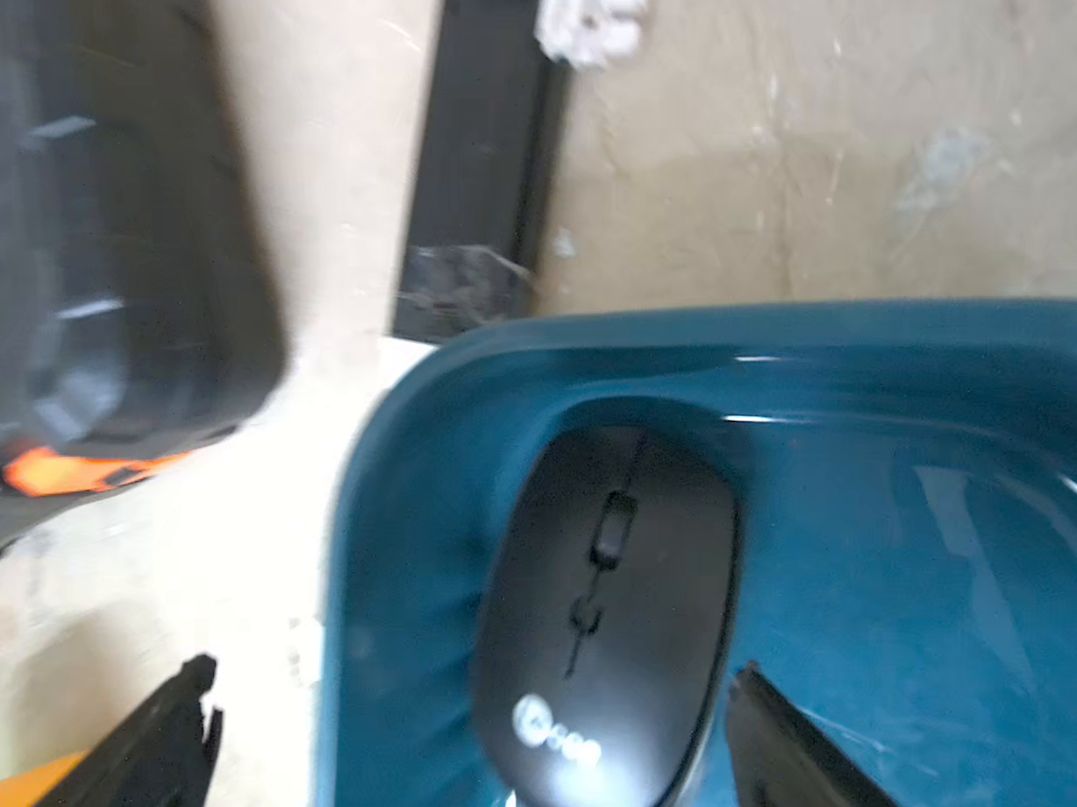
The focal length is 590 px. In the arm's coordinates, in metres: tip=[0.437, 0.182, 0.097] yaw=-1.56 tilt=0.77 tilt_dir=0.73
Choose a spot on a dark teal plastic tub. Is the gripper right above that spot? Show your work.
Dark teal plastic tub: at (1019, 479)
Spot straight below the gripper: (579, 619)
Error right in the picture ≈ 0.083 m
Error up in the picture ≈ 0.033 m
Picture right, in the arm's axes = (cos(yaw), sin(yaw)) = (cos(-1.56), sin(-1.56)) = (0.011, -1.000)
Picture up, in the arm's axes = (-sin(yaw), cos(yaw)) = (1.000, 0.011)
Move = error right × picture right + error up × picture up = 0.083 × (0.011, -1.000) + 0.033 × (1.000, 0.011) = (0.034, -0.083) m
Goal = tip + move = (0.437, 0.182) + (0.034, -0.083) = (0.471, 0.099) m
Length of the move = √(0.034² + (-0.083)²) = 0.090 m
Lined up (within 0.02 m)? 0.090 ≥ 0.02, so no
